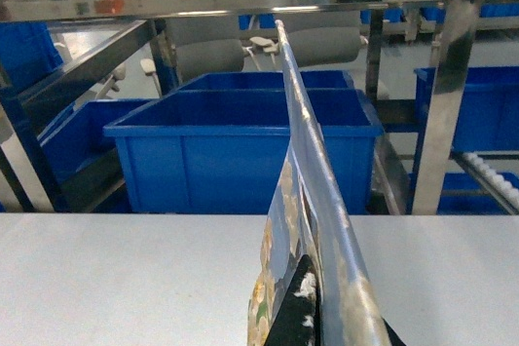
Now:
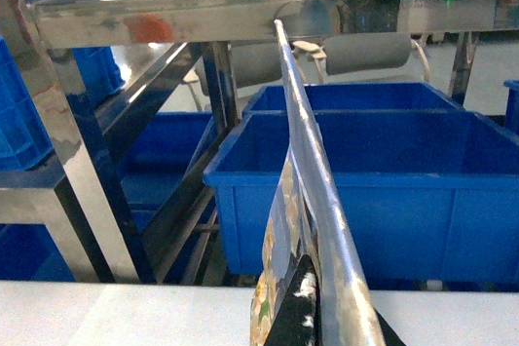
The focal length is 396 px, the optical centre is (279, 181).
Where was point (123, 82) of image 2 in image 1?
[62, 63]
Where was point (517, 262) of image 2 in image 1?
[350, 198]
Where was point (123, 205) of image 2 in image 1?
[36, 148]
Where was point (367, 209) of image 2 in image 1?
[228, 154]
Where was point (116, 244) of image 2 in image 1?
[31, 179]
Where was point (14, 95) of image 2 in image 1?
out of view
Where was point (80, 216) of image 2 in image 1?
[4, 158]
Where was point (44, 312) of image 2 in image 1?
out of view
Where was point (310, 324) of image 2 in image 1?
on the gripper
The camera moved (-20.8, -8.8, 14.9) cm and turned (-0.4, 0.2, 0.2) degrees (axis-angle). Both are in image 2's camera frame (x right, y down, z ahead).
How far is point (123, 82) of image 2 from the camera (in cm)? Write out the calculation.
In image 1: (62, 63)
Lens distortion: small
Without the rotation = (62, 63) rotated by (0.4, -0.2, -0.2) degrees = (59, 61)
Parallax in x = 59 - 123 = -64 px
Pixels from centre = 59 - 279 = -220 px
Depth = (focal length * move right - pixels from centre * move ahead) / parallax = (396 * (-20.8) - (-220) * 14.9) / (-64) = (-8236.8 - (-3278)) / (-64) = -4958.8 / (-64) = 77.5 cm
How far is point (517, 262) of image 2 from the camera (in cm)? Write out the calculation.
In image 1: (350, 198)
Lens distortion: small
Without the rotation = (350, 198) rotated by (0.4, -0.2, -0.2) degrees = (349, 195)
Parallax in x = 349 - 517 = -168 px
Pixels from centre = 349 - 279 = 70 px
Depth = (focal length * move right - pixels from centre * move ahead) / parallax = (396 * (-20.8) - 70 * 14.9) / (-168) = (-8236.8 - 1043) / (-168) = -9279.8 / (-168) = 55.2 cm
